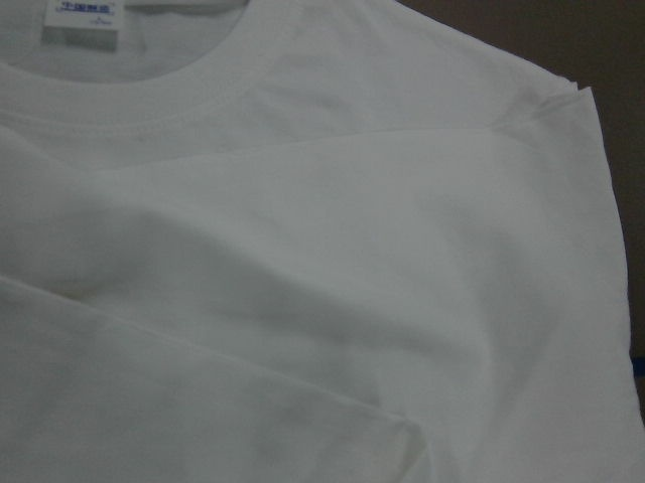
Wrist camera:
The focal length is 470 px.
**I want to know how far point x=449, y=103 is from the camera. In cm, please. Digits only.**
26.1

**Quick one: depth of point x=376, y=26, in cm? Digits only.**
26.1

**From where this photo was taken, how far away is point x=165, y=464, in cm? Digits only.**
15.8

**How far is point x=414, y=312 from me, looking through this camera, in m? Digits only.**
0.208

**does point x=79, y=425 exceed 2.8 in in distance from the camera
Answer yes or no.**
yes

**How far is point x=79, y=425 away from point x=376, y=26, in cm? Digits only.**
23.8

